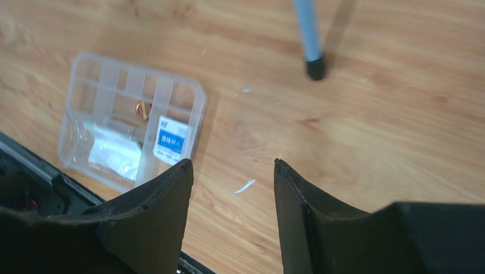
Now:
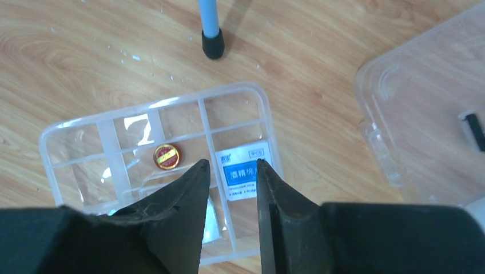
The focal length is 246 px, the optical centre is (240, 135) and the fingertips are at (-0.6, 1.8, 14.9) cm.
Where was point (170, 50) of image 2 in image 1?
[275, 79]
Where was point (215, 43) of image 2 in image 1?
[316, 65]
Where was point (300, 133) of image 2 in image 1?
[422, 144]
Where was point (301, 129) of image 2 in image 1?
[422, 140]
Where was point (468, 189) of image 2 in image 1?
out of view
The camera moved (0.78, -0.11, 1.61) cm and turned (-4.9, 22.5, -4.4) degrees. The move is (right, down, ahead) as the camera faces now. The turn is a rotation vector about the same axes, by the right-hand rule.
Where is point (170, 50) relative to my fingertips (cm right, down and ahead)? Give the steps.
In image 1: (275, 79)
Lens distortion: small
Without the rotation = (275, 79) rotated by (4.9, -22.5, 4.4) degrees = (182, 54)
Shift in x = 182 − 170 = 12 px
Pixels from centre = 182 − 240 = -58 px
Depth = (focal length × move right − pixels from centre × move ahead) / shift = (246 × 0.78 − (-58) × 1.61) / 12 = (191.88 − (-93.38)) / 12 = 285.26 / 12 = 23.8 cm
Right of the camera = (x − centre x) × depth / focal length = (170 − 240) × 23.8 / 246 = -6.8 cm
Down from the camera = (y − centre y) × depth / focal length = (50 − 135) × 23.8 / 246 = -8.2 cm
From the fingertips = (right, down, depth) − fingertips = (-6.8, -8.2, 23.8) − (-0.6, 1.8, 14.9) = (-6.2, -10.0, 8.9) cm
Between the fingers? no
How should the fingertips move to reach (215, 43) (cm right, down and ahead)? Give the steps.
In image 1: (316, 65)
Lens distortion: small
Without the rotation = (316, 65) rotated by (4.9, -22.5, 4.4) degrees = (224, 47)
Shift in x = 224 − 215 = 9 px, too small to triangulate
Estimated depth ≈ 20.5 cm
Right of the camera ≈ -2.0 cm
Down from the camera ≈ -7.8 cm
From the fingertips = (right, down, depth) − fingertips = (-2.0, -7.8, 20.5) − (-0.6, 1.8, 14.9) = (-1.4, -9.6, 5.6) cm
Between the fingers? no
